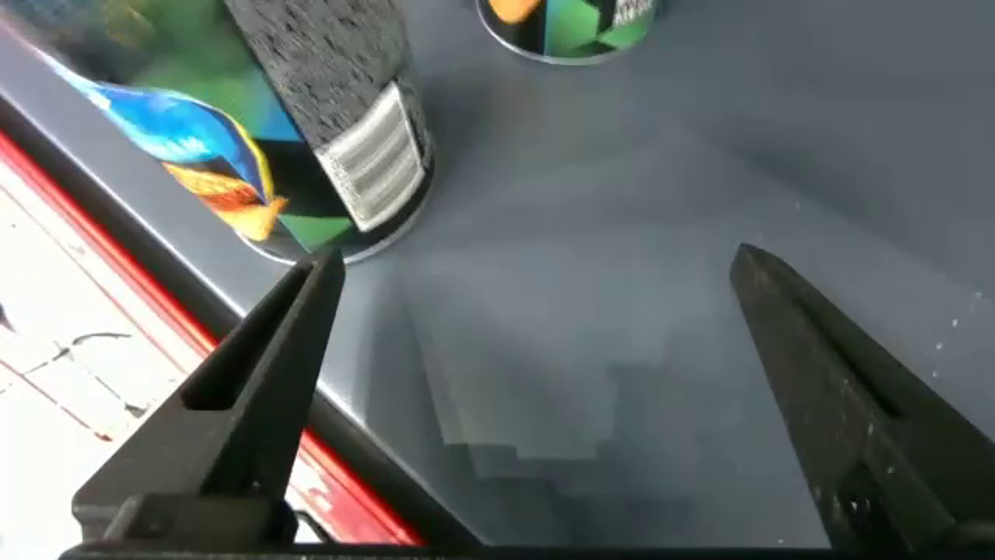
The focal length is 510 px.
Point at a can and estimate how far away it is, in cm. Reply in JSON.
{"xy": [562, 31], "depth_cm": 16.0}
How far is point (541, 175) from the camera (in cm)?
15.5
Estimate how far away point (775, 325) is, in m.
0.100
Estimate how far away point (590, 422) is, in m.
0.127
